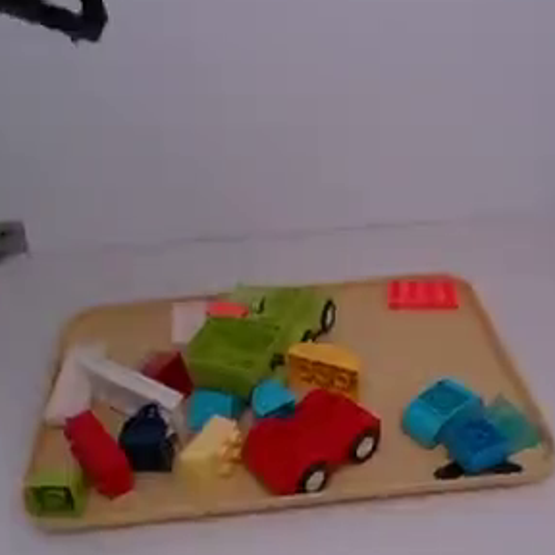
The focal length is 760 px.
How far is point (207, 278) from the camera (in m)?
0.770
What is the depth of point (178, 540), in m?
0.499
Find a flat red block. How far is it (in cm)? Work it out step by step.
Position in the image: (422, 291)
Edge pixels: (388, 293), (457, 293)
Apparent size = 457 - 388 = 69 px
True size ~ 6.4 cm
Distance = focal length * true size / apparent size = 760 * 6.4 / 69 = 70.5 cm
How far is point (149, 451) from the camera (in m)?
0.530
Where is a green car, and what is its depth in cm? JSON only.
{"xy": [288, 313], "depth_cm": 65.7}
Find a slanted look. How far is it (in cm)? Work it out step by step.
Position in the image: (324, 367)
Edge pixels: (285, 358), (359, 375)
Apparent size = sqrt((359 - 285)**2 + (375 - 358)**2) = 76 px
True size ~ 6.1 cm
Distance = focal length * true size / apparent size = 760 * 6.1 / 76 = 61.0 cm
